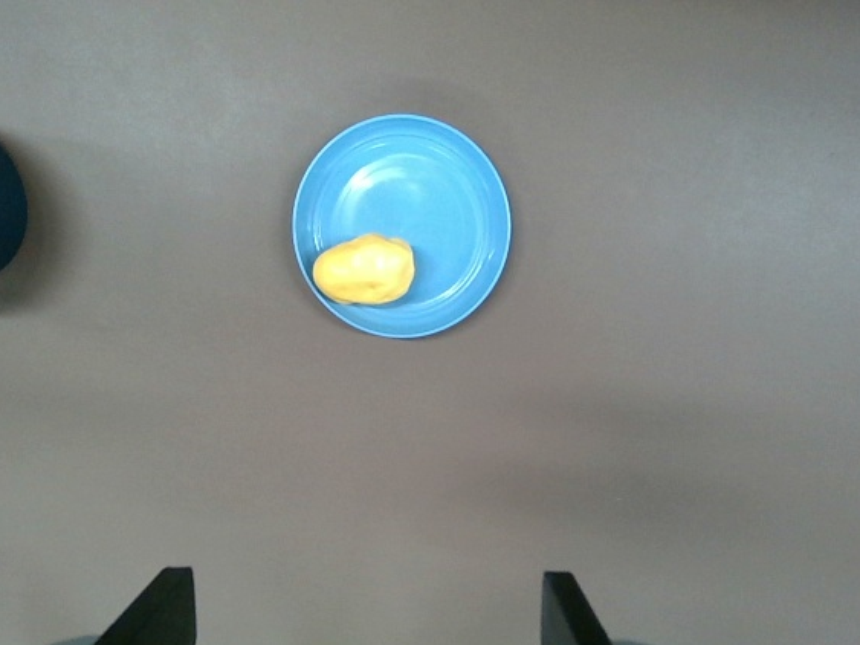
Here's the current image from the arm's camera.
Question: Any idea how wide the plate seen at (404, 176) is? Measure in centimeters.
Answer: 20.0 centimeters

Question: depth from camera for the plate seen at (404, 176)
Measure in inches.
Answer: 21.5 inches

